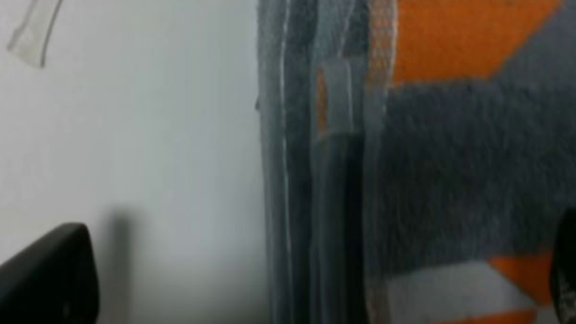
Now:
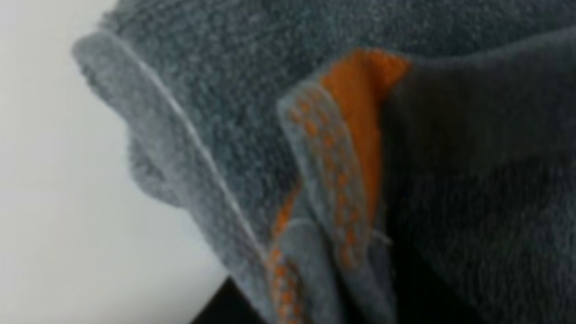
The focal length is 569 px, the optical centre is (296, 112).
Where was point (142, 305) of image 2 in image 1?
[144, 196]
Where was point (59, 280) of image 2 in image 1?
[83, 160]
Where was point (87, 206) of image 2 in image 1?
[121, 104]
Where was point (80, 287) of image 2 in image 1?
[98, 170]
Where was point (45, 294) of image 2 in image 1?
[69, 170]
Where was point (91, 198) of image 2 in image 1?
[125, 99]
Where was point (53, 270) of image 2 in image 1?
[81, 151]
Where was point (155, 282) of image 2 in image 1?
[159, 179]
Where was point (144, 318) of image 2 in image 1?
[144, 207]
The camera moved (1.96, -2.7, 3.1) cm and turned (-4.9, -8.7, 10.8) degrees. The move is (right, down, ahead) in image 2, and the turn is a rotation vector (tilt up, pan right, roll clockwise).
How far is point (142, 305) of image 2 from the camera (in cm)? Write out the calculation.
In image 1: (144, 196)
Lens distortion: small
Corrected for the turn = (144, 196) rotated by (4.9, 8.7, -10.8) degrees = (247, 163)
Disparity in y = 163 - 305 = -142 px
Pixels from centre = 163 - 112 = 51 px
Depth = (focal length × move down - pixels from centre × move ahead) / disparity = (569 × (-2.7) - 51 × 3.1) / (-142) = (-1536.3 - 158.1) / (-142) = -1694.4 / (-142) = 11.9 cm
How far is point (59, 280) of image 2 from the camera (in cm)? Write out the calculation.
In image 1: (83, 160)
Lens distortion: small
Corrected for the turn = (83, 160) rotated by (4.9, 8.7, -10.8) degrees = (185, 140)
Disparity in y = 140 - 280 = -140 px
Pixels from centre = 140 - 112 = 28 px
Depth = (focal length × move down - pixels from centre × move ahead) / disparity = (569 × (-2.7) - 28 × 3.1) / (-140) = (-1536.3 - 86.8) / (-140) = -1623.1 / (-140) = 11.6 cm
